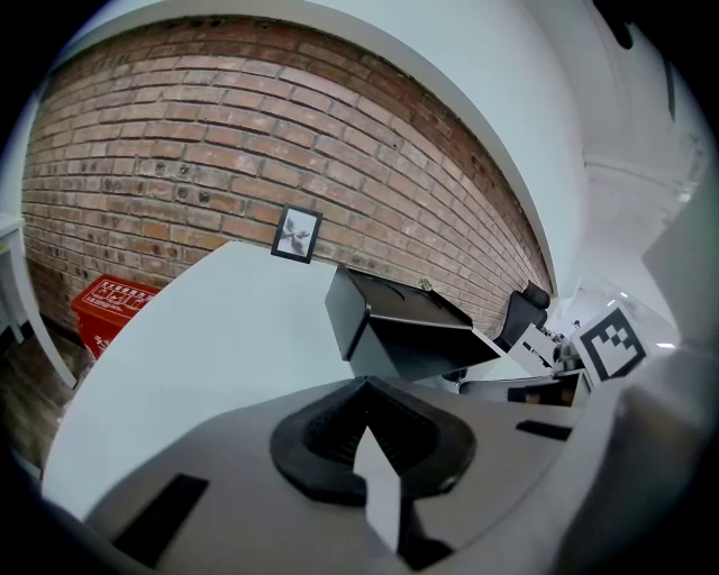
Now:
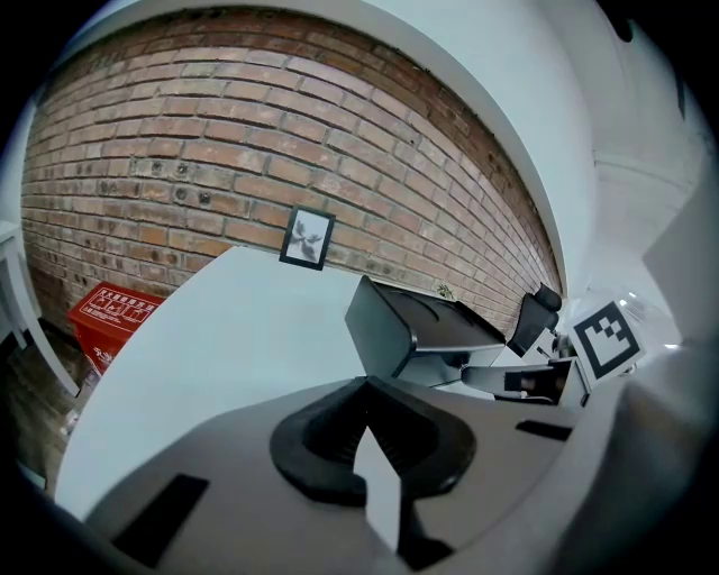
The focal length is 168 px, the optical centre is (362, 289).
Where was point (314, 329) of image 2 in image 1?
[296, 308]
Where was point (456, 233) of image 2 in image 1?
[438, 230]
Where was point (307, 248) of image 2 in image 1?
[296, 243]
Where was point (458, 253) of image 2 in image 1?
[441, 249]
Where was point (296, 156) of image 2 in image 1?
[287, 160]
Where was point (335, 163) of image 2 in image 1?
[322, 166]
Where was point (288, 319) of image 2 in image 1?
[275, 299]
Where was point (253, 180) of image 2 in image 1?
[248, 181]
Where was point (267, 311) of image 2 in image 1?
[258, 293]
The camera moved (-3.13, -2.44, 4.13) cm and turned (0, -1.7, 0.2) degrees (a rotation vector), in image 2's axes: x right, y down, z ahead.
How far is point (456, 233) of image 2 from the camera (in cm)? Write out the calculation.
Match in image 1: (438, 230)
Lens distortion: too large to triangulate
Depth ≈ 57.9 cm
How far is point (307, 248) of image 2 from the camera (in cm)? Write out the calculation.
Match in image 1: (296, 243)
Lens distortion: small
With the camera's turn undone = (296, 243) rotated by (0, 1.7, -0.2) degrees = (302, 244)
Disparity in x = 302 - 307 = -5 px, too small to triangulate
Depth ≈ 40.1 cm
